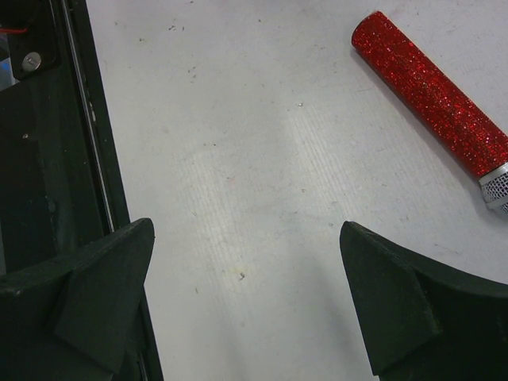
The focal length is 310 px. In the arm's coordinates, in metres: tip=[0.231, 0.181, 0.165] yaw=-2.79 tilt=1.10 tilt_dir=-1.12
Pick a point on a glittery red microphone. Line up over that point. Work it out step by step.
Glittery red microphone: pixel (479, 144)
Where the gripper would land: (281, 244)
Offset right in the image ≈ 0.172 m
Offset up in the image ≈ 0.080 m
Image right, in the arm's axes = (cos(yaw), sin(yaw)) = (cos(-2.79), sin(-2.79)) = (-0.939, -0.344)
Image up, in the arm's axes = (-sin(yaw), cos(yaw)) = (0.344, -0.939)
Move = offset right * image right + offset up * image up = 0.172 * (-0.939, -0.344) + 0.080 * (0.344, -0.939) = (-0.134, -0.134) m
Target = tip + move = (0.231, 0.181) + (-0.134, -0.134) = (0.097, 0.047) m
Distance to move = sqrt((-0.134)^2 + (-0.134)^2) = 0.190 m
Already lined up (within 0.02 m)? 0.190 >= 0.02, so no
